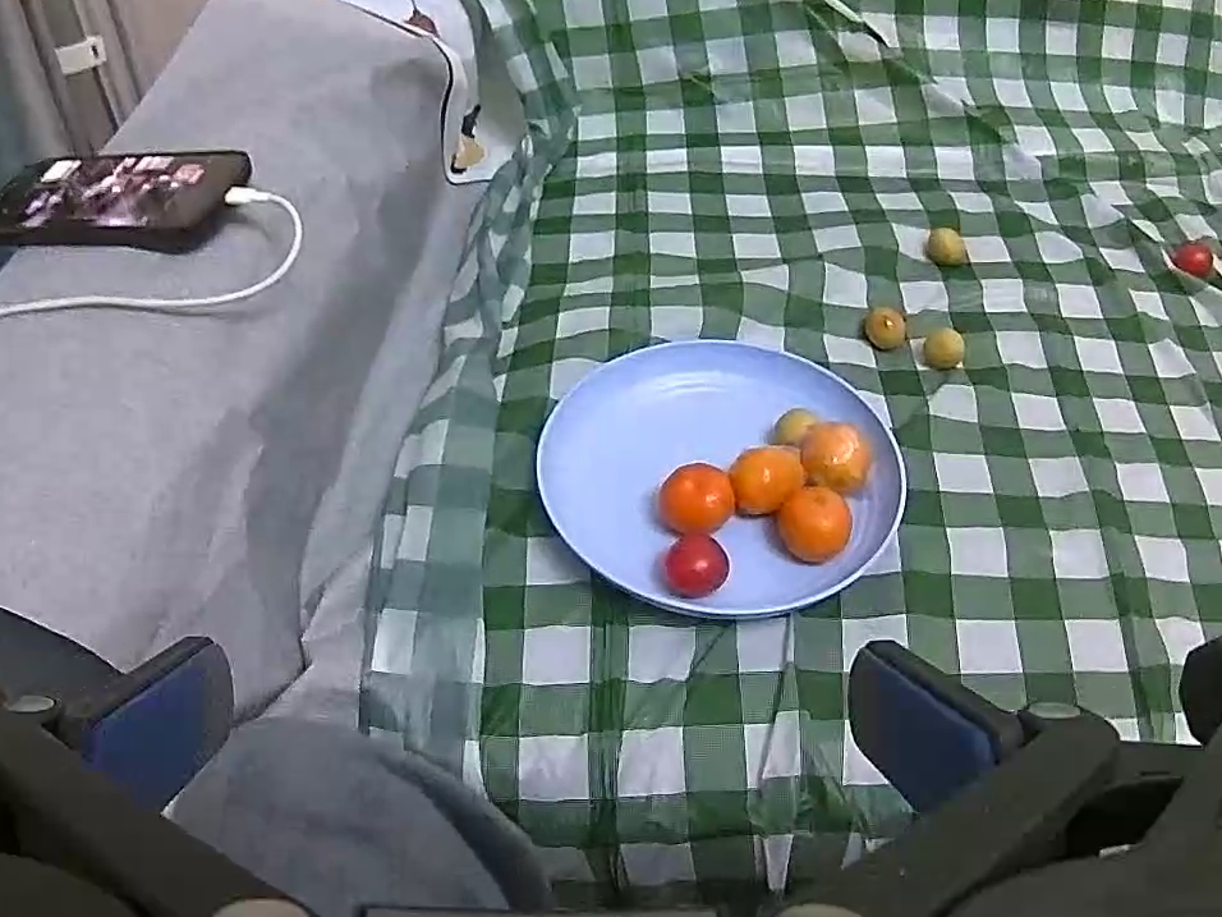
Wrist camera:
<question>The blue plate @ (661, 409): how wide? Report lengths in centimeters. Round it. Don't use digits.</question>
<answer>twenty centimetres</answer>
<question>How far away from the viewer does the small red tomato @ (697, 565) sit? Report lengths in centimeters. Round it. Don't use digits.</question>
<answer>forty-five centimetres</answer>
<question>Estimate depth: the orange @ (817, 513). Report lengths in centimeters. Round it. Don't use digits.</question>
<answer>forty-seven centimetres</answer>
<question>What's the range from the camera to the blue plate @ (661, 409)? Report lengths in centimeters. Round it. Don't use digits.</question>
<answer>fifty-five centimetres</answer>
